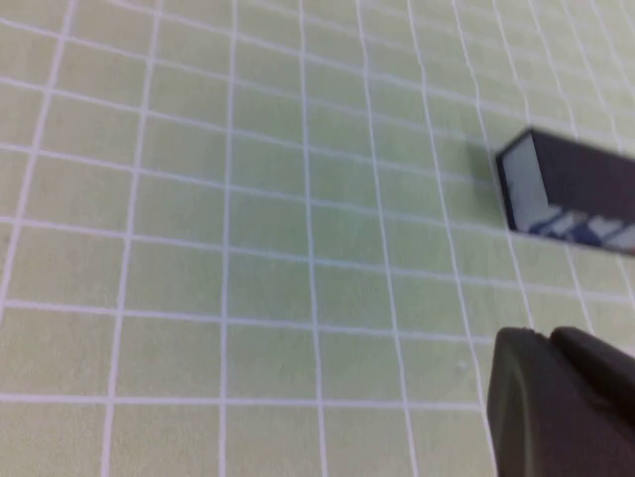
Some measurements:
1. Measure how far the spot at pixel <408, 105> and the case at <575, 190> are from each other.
approx. 11.9 centimetres
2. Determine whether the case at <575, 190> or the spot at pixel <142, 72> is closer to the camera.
the spot at pixel <142, 72>
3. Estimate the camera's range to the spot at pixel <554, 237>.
approx. 39.3 centimetres
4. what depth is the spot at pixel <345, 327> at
approx. 30.0 centimetres
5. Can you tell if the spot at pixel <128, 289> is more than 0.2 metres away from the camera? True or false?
true
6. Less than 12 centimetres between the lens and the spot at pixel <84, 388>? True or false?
false
